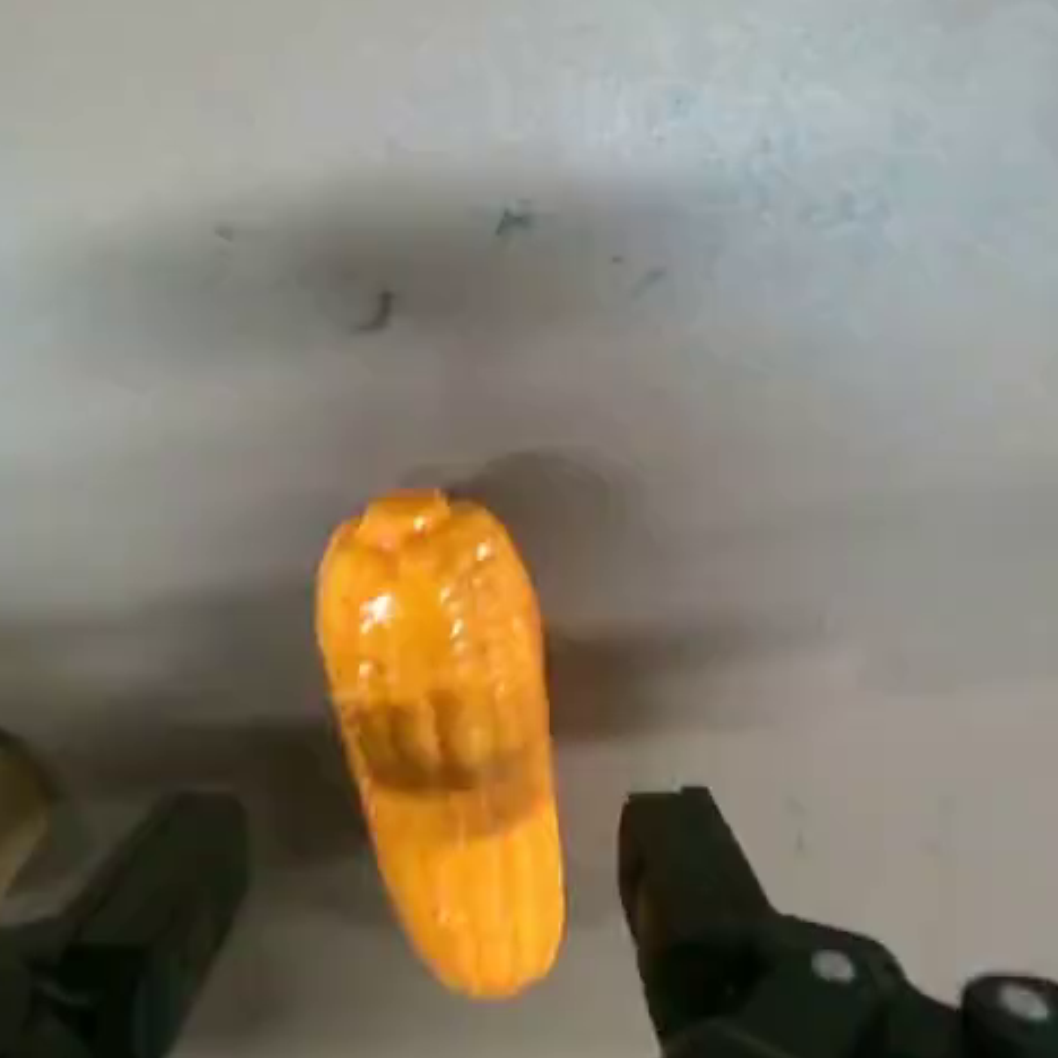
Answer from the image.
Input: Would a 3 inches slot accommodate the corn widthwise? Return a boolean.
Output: True
